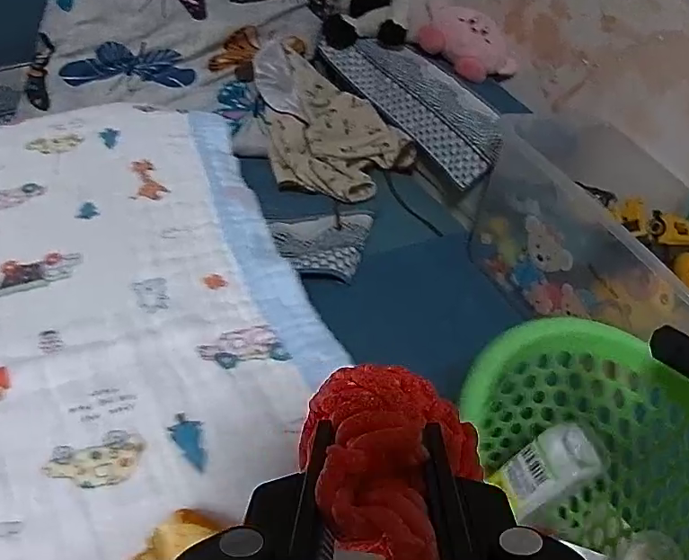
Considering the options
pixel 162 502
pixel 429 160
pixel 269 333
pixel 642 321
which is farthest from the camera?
pixel 429 160

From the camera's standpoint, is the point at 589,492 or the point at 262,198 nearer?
the point at 589,492

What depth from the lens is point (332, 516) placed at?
86 millimetres

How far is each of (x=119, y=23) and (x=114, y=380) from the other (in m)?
0.874

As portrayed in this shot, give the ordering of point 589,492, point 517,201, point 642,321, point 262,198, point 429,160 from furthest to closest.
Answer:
point 429,160 > point 262,198 > point 517,201 > point 642,321 > point 589,492

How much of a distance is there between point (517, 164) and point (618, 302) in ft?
0.817

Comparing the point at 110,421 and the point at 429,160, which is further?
the point at 429,160

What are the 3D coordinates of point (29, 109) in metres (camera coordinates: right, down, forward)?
(-0.593, -0.322, 0.882)

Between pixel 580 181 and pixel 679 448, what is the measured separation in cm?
69.6

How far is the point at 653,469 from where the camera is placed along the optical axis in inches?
15.03

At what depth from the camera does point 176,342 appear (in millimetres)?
287

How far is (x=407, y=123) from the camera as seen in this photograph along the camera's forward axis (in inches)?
40.63

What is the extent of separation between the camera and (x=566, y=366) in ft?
1.230

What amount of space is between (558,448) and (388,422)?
30.2cm

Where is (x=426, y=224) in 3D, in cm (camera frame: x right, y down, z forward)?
(14.3, -9.8, 96.1)

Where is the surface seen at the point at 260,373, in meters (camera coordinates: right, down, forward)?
(-0.045, 0.049, 0.286)

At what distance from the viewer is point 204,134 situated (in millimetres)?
444

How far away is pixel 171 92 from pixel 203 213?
0.678m

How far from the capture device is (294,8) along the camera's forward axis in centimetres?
107.1

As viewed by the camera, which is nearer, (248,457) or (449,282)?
(248,457)

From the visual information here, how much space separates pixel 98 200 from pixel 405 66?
0.857m

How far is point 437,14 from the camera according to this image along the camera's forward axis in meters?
1.046

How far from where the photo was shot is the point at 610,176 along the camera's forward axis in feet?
2.992
